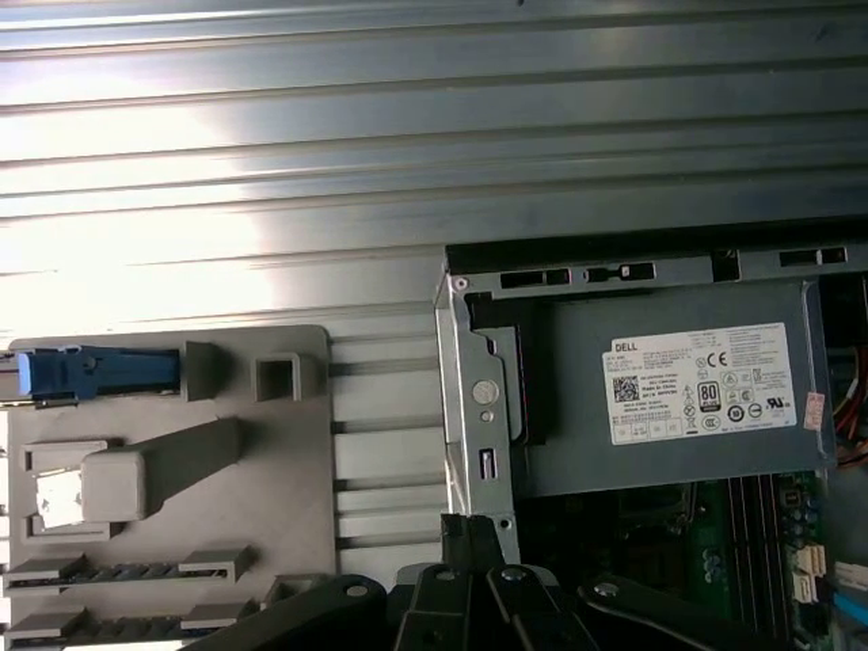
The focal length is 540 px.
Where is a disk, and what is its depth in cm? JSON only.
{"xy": [94, 373], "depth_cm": 24.6}
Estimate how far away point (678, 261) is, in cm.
21.0
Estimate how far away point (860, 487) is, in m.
0.370
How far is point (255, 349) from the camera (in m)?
0.369
